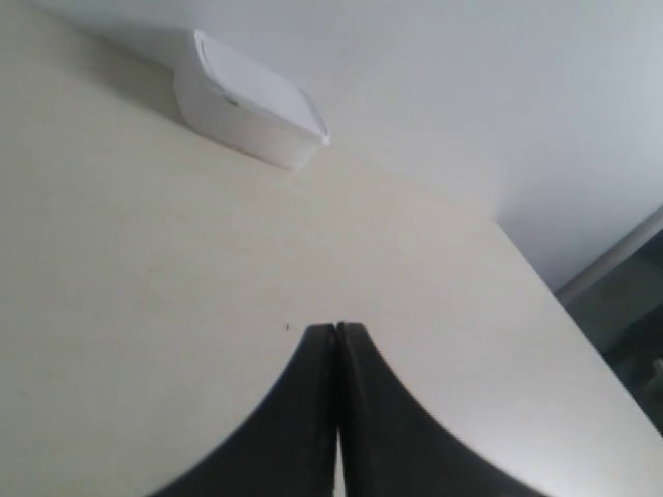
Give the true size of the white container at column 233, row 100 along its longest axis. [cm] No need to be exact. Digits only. 20
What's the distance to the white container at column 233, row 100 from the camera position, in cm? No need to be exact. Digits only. 56
